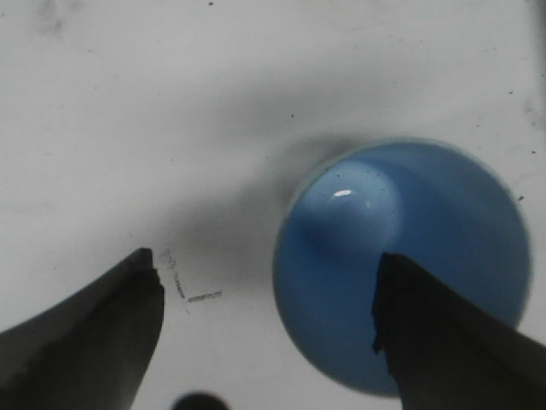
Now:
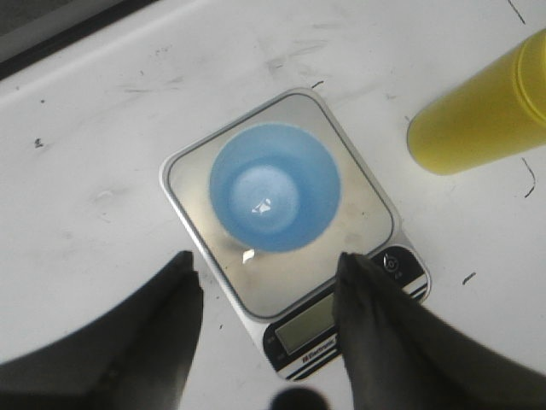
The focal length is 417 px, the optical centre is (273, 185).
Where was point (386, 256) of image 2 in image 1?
out of view
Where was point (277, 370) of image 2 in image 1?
out of view
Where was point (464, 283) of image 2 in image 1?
out of view
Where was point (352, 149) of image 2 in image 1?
out of view
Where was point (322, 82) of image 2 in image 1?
out of view
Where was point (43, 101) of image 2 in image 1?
out of view
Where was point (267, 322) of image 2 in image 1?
out of view
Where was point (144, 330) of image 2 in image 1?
on the gripper
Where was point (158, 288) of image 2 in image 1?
on the gripper
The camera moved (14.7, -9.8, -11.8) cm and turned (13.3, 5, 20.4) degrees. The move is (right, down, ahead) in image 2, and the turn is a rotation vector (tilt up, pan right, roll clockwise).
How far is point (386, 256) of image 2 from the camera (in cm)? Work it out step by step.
Same point in image 1: out of view, so can't triangulate
Depth by eye ≈ 33.3 cm
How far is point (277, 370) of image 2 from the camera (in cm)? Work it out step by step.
Same point in image 1: out of view, so can't triangulate
Depth by eye ≈ 31.1 cm
